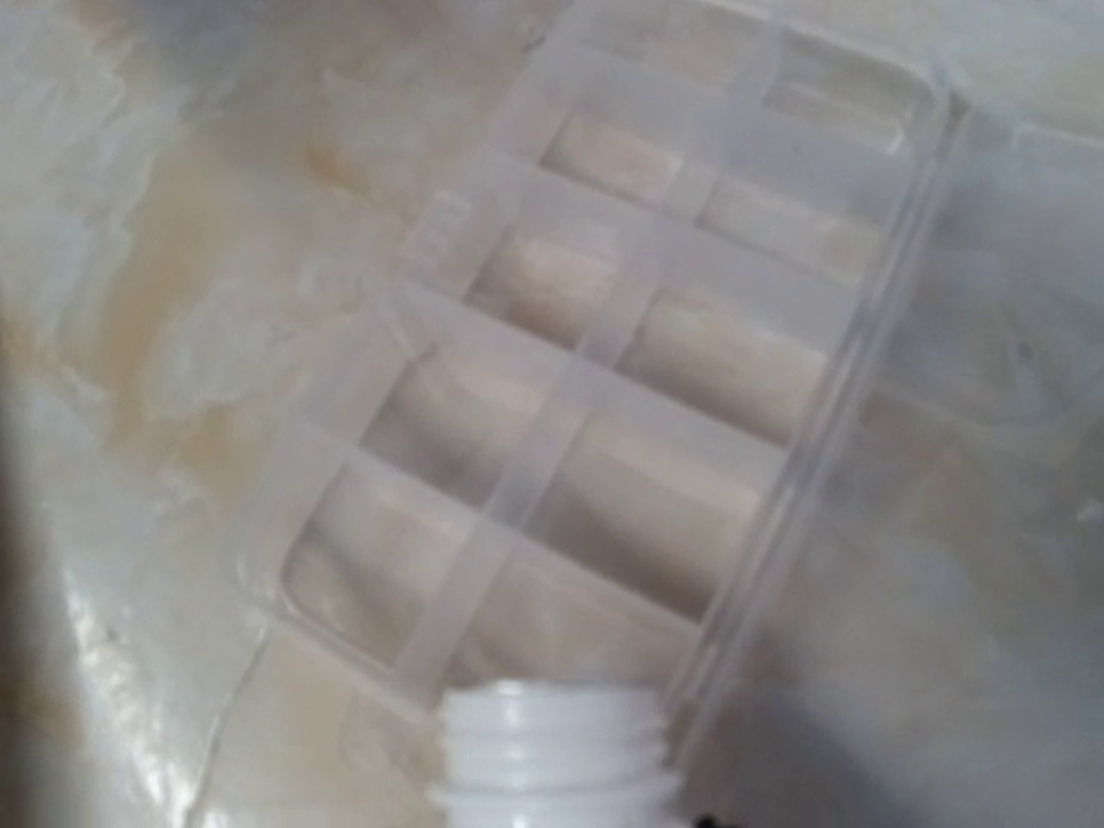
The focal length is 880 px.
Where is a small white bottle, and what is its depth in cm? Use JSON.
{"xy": [539, 754], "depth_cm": 7.5}
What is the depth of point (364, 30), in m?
0.176
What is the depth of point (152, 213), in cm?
16.5
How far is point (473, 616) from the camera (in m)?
0.127
